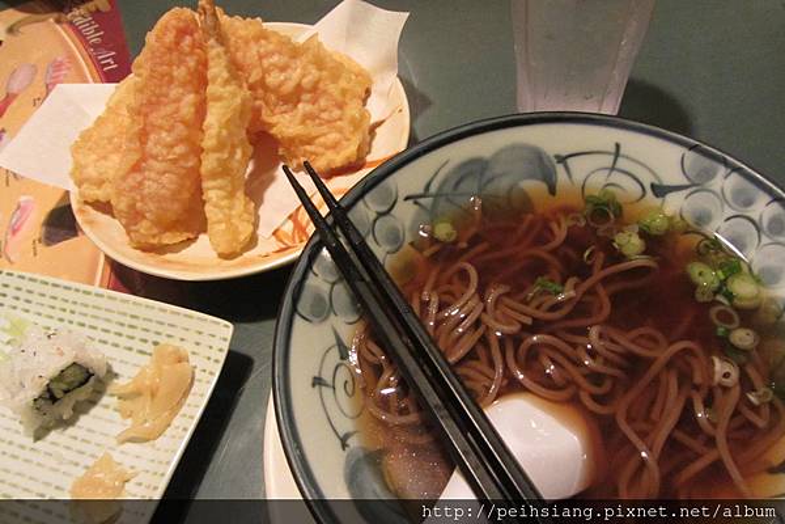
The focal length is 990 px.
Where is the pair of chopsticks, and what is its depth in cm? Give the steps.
Location: (418, 356)
Opposite edges: (287, 168), (514, 501)
Span in the image = sqrt((514 - 287)^2 + (501 - 168)^2) = 403 px
Real span: about 17.6 cm
Distance = focal length * real span / span in the image = 990 * 17.6 / 403 = 43.2 cm
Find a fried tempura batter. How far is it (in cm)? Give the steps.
Location: (164, 136)
Opposite edges: (153, 244), (177, 8)
Span in the image = sqrt((177 - 153)^2 + (244 - 8)^2) = 237 px
Real span: about 13.7 cm
Distance = focal length * real span / span in the image = 990 * 13.7 / 237 = 57.2 cm
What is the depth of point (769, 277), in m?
0.47
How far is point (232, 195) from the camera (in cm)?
58.0
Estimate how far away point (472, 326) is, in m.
0.49
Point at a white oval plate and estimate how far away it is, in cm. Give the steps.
Location: (264, 248)
Opposite edges: (128, 266), (408, 138)
Span in the image = sqrt((408 - 128)^2 + (266 - 138)^2) = 308 px
Real span: about 17.8 cm
Distance = focal length * real span / span in the image = 990 * 17.8 / 308 = 57.2 cm
